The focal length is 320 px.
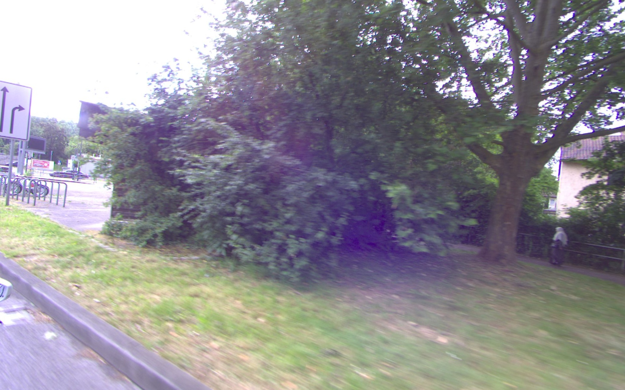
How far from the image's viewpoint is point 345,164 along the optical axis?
28.6 ft

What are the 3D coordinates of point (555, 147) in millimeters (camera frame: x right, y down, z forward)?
(7170, -1340, 9510)

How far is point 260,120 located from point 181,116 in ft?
5.31

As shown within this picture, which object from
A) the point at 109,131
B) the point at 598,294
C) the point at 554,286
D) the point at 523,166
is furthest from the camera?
the point at 523,166

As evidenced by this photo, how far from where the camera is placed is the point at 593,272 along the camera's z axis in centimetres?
1255

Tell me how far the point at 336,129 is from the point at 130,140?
4.45 meters

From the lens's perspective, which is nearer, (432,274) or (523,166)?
(432,274)

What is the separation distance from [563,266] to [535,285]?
8.58 m

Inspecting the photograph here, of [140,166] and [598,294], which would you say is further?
[598,294]

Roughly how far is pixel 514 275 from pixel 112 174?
9284 millimetres

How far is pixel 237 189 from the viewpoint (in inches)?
200

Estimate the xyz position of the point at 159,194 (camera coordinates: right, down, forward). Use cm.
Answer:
(-327, 0, 689)

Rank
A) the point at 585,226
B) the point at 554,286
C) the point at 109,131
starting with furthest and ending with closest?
the point at 585,226 → the point at 554,286 → the point at 109,131

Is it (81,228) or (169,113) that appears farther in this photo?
(81,228)

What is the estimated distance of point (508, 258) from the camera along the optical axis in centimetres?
934

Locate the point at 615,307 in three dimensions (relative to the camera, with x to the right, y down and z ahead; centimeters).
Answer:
(584, 209, 612)

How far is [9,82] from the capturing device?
9.79 metres

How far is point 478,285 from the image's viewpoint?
6418mm

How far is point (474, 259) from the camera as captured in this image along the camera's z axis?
9714mm

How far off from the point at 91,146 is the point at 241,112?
354 centimetres

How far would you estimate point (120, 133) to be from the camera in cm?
593

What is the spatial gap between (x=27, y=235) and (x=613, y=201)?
2015 cm

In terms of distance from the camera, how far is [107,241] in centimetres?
655
